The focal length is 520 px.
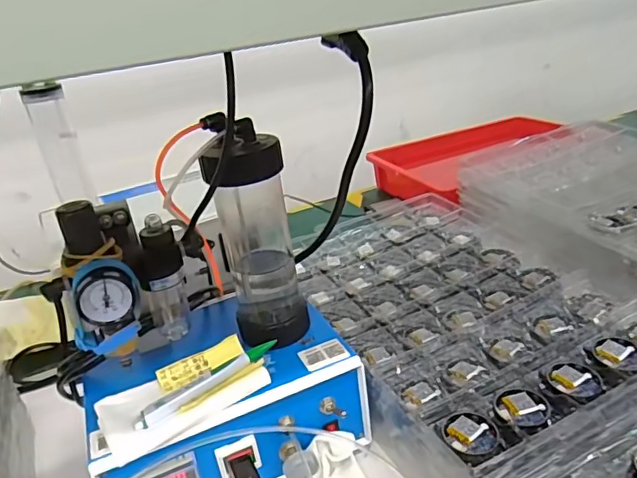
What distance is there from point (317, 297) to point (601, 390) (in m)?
0.327

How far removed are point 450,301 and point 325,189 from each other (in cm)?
172.1

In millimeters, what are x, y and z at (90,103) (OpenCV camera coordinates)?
(-307, -183, 704)

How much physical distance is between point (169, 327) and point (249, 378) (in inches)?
3.62

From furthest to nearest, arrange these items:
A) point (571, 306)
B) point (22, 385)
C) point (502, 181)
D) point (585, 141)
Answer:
point (585, 141) → point (502, 181) → point (22, 385) → point (571, 306)

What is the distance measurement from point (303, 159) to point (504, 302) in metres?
1.713

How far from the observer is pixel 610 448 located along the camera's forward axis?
422 millimetres

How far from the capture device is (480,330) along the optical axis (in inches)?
21.93

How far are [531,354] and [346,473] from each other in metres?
0.212

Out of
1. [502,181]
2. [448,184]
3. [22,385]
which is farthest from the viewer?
[448,184]

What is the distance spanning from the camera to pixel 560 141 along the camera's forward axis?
918 mm

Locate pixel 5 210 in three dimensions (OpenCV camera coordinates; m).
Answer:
(-0.470, -0.043, 0.785)

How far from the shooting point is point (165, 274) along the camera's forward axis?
17.11 inches

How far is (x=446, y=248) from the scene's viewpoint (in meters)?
0.727

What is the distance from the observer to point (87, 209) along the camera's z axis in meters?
0.403

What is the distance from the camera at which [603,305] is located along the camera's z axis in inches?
21.99

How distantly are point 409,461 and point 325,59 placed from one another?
1.723 metres

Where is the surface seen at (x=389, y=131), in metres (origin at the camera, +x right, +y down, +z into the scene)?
(0.317, -0.478, 2.325)

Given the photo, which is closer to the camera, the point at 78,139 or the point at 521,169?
the point at 78,139

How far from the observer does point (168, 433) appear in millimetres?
397

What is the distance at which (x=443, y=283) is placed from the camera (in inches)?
25.56

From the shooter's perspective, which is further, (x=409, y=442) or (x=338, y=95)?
(x=338, y=95)

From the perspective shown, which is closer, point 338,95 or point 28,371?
point 28,371
